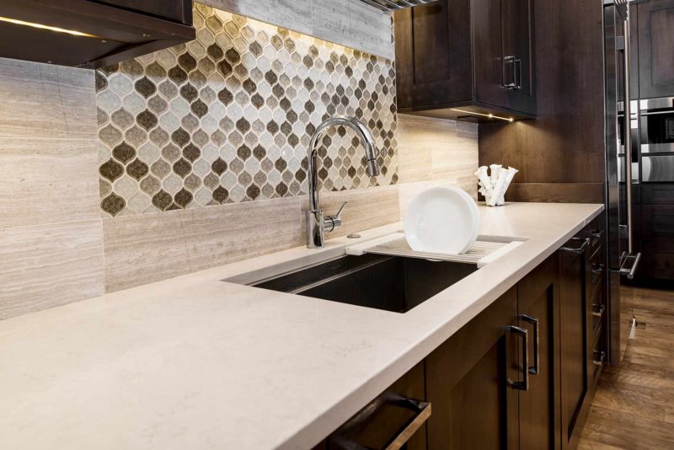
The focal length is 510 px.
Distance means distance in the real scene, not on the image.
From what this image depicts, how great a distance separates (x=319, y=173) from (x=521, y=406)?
0.94 meters

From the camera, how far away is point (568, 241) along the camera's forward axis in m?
1.83

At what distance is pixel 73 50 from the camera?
0.89 meters

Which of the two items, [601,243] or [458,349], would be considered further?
[601,243]

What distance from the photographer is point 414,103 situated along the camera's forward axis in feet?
7.13

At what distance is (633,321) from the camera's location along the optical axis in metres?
3.18

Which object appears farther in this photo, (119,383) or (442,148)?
(442,148)

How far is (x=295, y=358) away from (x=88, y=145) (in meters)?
0.68

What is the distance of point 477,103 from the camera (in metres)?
2.08

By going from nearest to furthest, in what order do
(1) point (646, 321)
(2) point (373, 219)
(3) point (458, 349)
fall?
1. (3) point (458, 349)
2. (2) point (373, 219)
3. (1) point (646, 321)

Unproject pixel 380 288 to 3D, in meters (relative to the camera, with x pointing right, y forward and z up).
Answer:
(0.13, 1.55, -0.19)

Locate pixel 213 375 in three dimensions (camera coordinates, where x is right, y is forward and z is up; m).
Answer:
(-0.15, 0.64, -0.19)

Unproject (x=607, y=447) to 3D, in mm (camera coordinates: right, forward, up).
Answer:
(1060, 2004, -869)

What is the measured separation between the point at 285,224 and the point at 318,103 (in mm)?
442

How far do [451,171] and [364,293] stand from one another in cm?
139

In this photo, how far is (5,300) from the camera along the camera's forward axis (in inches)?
36.9

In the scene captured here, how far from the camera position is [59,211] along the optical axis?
1.02 metres

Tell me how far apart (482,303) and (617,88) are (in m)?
2.18

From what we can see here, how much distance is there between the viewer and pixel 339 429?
59 cm

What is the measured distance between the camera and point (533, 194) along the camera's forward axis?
2949mm

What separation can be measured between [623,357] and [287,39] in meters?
2.57

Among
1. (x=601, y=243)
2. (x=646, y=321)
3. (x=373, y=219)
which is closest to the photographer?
(x=373, y=219)

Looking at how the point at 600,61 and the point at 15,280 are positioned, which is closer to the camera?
the point at 15,280
